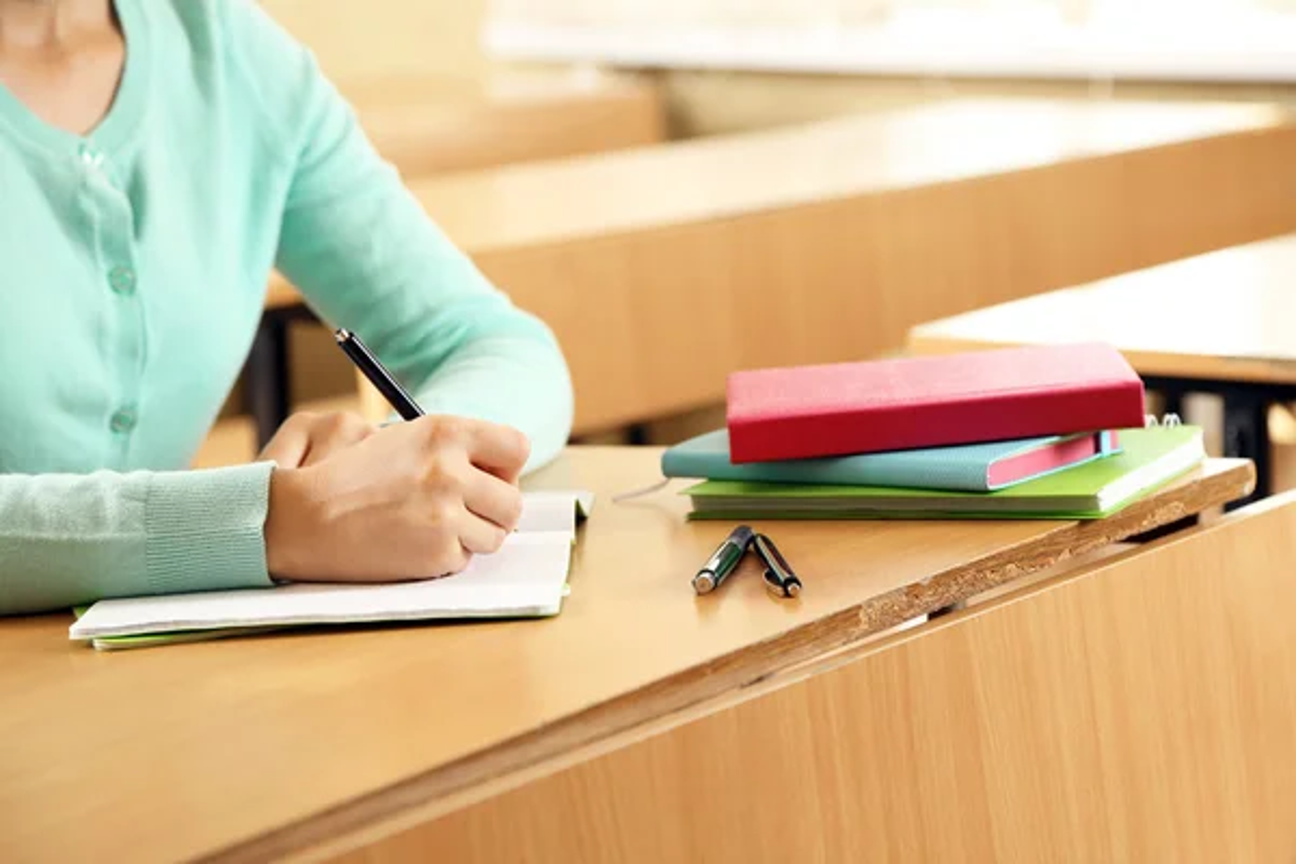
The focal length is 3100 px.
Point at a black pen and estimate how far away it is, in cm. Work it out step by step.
Position in the image: (379, 374)
Opposite edges: (338, 331), (415, 417)
Span in the image = sqrt((415 - 338)**2 + (417 - 331)**2) = 115 px
Physical span ~ 6.5 cm
Depth = focal length * physical span / span in the image = 3100 * 6.5 / 115 = 175.2 cm
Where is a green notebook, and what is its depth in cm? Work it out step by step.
Position in the image: (1003, 504)
Opposite edges: (692, 517), (1202, 456)
Span in the image = sqrt((1202 - 692)**2 + (517 - 456)**2) = 514 px
Physical span ~ 28.2 cm
Depth = focal length * physical span / span in the image = 3100 * 28.2 / 514 = 170.1 cm
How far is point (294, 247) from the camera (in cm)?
208.8
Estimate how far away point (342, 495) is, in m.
1.622
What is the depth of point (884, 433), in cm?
171.2
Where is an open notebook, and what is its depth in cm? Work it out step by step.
Position in the image: (303, 605)
Opposite edges: (74, 636), (571, 554)
Span in the image = sqrt((571 - 74)**2 + (636 - 554)**2) = 504 px
Physical span ~ 25.9 cm
Depth = focal length * physical span / span in the image = 3100 * 25.9 / 504 = 159.3 cm
